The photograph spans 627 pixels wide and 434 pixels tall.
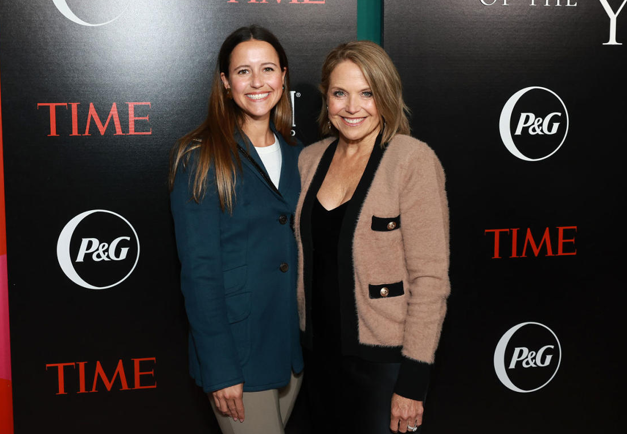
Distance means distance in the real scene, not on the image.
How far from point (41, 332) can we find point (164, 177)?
0.67m

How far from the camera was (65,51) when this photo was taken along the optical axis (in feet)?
6.75

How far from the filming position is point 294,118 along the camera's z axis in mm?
2201

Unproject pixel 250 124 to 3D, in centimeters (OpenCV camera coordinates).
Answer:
(-18, -27, 186)

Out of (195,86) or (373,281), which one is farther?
(195,86)

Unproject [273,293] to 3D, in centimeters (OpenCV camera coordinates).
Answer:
(-11, 21, 177)

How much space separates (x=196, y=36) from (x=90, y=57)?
0.35 m

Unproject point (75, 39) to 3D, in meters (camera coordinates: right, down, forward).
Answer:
(-0.77, -0.58, 2.06)

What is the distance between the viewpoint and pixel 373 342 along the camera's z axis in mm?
1635

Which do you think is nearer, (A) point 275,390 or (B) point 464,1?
(A) point 275,390

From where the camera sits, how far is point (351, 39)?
2198 mm

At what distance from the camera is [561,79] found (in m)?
2.31

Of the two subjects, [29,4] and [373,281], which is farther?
[29,4]

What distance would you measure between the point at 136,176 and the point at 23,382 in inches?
31.5

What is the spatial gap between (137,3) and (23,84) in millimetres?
454

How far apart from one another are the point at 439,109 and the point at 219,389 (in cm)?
123

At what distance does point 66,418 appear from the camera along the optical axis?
7.14 feet

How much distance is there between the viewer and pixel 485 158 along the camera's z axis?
7.50 ft

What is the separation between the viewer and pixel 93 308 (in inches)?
85.1

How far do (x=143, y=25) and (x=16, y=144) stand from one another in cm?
57

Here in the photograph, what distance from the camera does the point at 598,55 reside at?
2.32 m
